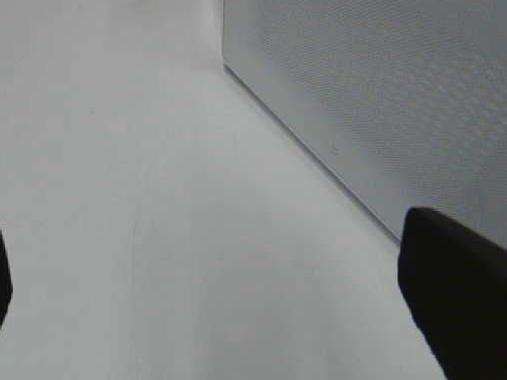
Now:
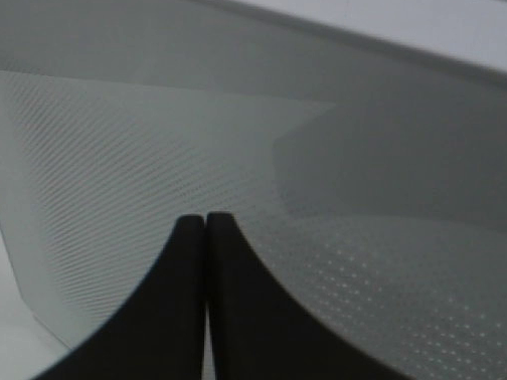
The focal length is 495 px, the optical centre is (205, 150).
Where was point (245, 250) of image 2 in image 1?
on the gripper
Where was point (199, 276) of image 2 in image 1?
on the gripper
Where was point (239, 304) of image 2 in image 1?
on the gripper
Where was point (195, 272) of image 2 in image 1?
on the gripper
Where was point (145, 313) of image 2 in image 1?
on the gripper
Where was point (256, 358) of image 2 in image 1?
on the gripper
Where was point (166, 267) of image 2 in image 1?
on the gripper
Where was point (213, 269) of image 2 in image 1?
on the gripper
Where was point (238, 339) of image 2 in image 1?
on the gripper
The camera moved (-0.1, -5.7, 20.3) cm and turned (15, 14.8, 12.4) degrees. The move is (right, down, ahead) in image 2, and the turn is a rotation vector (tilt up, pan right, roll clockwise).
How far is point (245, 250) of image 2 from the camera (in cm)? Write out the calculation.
Same point in image 1: it moves with the camera, so can't triangulate
Estimated depth ≈ 9.8 cm
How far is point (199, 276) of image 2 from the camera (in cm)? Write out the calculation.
Same point in image 1: it moves with the camera, so can't triangulate
Estimated depth ≈ 9.6 cm
